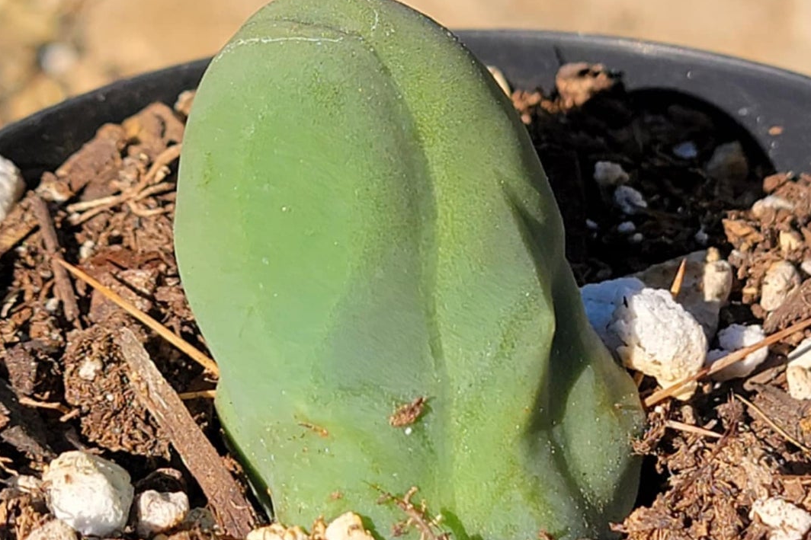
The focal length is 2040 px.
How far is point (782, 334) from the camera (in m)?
0.19
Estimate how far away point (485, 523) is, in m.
0.16
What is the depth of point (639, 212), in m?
0.21
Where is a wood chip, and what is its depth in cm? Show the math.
Location: (187, 439)
Endpoints: (119, 332), (248, 532)
Span in pixels = √((248 − 119)² + (532 − 332)²) = 238 px
Actual span ≈ 2.1 cm
Depth = focal length × actual span / span in pixels = 2040 × 2.1 / 238 = 18.0 cm
